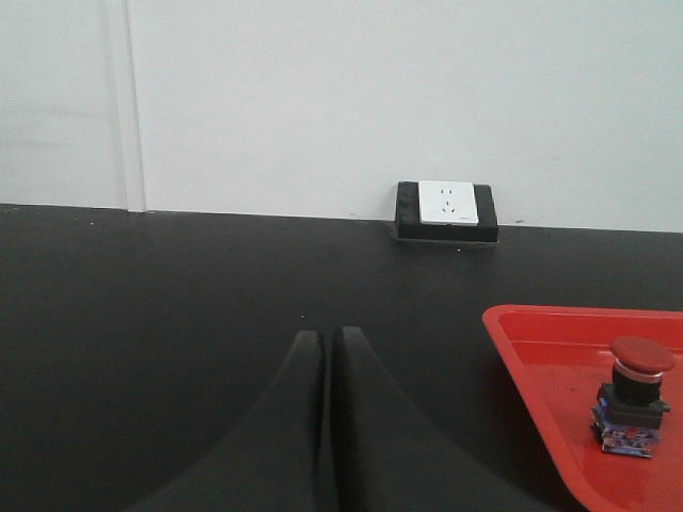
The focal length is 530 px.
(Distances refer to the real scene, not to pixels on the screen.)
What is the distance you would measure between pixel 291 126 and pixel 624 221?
556 mm

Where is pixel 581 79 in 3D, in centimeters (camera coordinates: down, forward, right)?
(-22.8, 79.0, 37.1)

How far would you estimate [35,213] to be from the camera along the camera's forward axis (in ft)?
2.787

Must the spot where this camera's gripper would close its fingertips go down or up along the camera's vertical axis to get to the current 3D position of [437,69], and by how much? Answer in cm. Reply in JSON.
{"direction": "up", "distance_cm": 27.5}

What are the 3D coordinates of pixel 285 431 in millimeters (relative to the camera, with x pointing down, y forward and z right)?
(29, 77, -7)

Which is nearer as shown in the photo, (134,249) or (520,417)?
(520,417)

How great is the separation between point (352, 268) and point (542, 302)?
227 millimetres

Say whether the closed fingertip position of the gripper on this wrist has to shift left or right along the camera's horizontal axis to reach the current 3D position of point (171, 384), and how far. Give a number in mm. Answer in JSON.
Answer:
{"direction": "left", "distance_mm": 130}

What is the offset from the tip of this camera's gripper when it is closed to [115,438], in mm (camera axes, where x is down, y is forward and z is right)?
(113, 248, -149)

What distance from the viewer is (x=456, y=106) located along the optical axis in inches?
31.95

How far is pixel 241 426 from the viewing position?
0.079 meters

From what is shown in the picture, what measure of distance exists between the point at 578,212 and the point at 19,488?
81.8 centimetres

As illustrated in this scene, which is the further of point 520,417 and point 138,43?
point 138,43

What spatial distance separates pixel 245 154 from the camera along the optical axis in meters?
0.853

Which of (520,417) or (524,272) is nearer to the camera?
(520,417)

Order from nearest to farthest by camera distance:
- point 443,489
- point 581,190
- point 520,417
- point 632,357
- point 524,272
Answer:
point 443,489 → point 632,357 → point 520,417 → point 524,272 → point 581,190

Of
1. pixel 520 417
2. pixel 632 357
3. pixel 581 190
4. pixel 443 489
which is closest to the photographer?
pixel 443 489

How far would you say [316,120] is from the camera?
0.829 metres

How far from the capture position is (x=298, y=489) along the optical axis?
0.204 feet

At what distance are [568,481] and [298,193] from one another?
632mm

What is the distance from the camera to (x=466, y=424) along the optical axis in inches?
15.44

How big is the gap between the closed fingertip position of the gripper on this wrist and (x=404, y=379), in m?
0.343

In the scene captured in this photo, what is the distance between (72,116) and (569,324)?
2.536 ft

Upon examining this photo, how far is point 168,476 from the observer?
33.9cm

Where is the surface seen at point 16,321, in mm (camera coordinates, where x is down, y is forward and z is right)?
(87, 522, -307)

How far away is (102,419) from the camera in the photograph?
389 mm

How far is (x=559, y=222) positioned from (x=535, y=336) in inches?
16.50
